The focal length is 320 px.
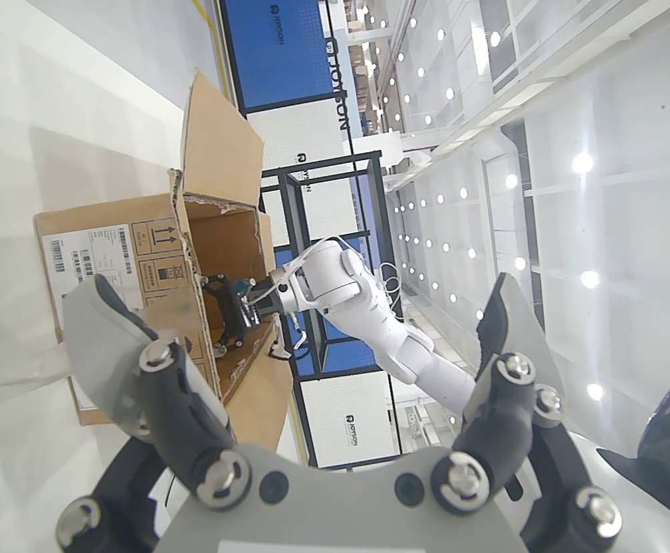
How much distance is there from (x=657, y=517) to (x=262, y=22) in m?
3.962

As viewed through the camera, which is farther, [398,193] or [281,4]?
[398,193]

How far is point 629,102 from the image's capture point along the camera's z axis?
3130mm

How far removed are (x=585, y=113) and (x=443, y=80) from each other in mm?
2418

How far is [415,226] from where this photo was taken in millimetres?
6551

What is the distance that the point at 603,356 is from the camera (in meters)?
3.931

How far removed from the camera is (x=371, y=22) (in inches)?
207.57

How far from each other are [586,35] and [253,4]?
349.5cm

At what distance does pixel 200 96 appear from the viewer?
31.4 cm

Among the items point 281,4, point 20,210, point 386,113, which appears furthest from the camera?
point 386,113

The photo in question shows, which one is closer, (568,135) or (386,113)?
(568,135)

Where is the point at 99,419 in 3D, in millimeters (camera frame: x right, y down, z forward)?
(-259, 157, 348)

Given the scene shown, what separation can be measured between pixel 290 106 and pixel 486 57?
3.285 meters

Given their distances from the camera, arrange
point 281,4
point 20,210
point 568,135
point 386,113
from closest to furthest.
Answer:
1. point 20,210
2. point 281,4
3. point 568,135
4. point 386,113

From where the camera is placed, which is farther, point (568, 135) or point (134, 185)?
point (568, 135)

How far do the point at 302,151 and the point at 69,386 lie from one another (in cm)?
307.9

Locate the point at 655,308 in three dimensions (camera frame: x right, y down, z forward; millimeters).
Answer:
(3508, 354, 3217)

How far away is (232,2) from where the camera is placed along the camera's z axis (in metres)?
2.927

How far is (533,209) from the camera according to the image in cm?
456.6

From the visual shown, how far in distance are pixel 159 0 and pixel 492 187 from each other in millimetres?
4994

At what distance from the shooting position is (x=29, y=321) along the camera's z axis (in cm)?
30.2

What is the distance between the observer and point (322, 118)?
3.049m

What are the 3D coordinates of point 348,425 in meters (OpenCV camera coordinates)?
(0.142, 1.551, 3.361)
